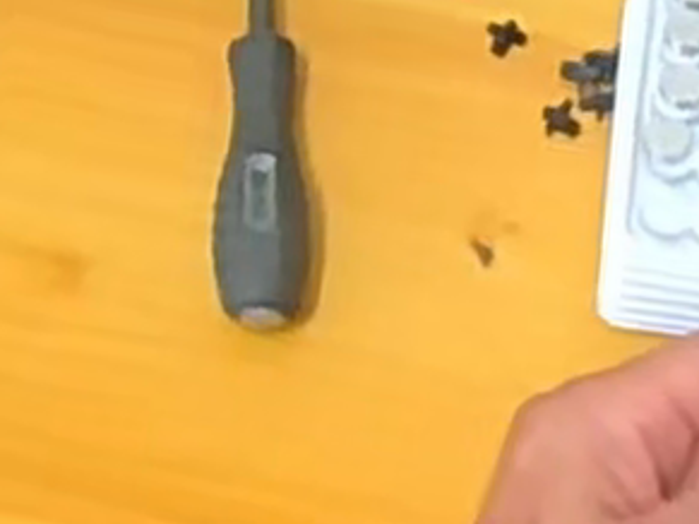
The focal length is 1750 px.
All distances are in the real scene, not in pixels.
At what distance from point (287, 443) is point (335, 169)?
7.1 centimetres

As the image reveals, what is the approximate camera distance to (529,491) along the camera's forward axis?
35.1 centimetres

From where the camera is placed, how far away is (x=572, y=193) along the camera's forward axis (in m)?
0.45

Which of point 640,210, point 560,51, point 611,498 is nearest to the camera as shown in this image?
point 611,498

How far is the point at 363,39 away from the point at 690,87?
9.1 cm

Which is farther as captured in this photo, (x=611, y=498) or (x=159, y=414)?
(x=159, y=414)

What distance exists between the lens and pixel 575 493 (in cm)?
34.6

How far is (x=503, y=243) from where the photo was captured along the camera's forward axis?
44.2 centimetres

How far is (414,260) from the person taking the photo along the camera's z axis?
44.1cm

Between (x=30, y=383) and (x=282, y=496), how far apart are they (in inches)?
2.65

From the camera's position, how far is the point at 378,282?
0.44m

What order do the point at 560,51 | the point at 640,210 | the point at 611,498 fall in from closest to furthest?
the point at 611,498 < the point at 640,210 < the point at 560,51

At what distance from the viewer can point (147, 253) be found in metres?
0.44

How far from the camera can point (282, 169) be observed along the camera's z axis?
1.410 ft

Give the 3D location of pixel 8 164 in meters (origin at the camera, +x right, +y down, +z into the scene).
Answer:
(-0.086, -0.024, 0.439)

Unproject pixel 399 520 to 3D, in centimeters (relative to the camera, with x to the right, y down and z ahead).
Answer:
(1.2, 6.3, 43.3)

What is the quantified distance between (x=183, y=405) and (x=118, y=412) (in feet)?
0.05

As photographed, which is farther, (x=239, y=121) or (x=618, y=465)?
(x=239, y=121)

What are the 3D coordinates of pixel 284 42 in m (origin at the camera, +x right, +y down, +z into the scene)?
(-0.017, -0.057, 0.449)

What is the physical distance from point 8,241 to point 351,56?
0.334ft

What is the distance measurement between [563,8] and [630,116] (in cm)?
5.4

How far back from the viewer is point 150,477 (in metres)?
0.43

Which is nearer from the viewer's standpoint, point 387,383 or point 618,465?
point 618,465
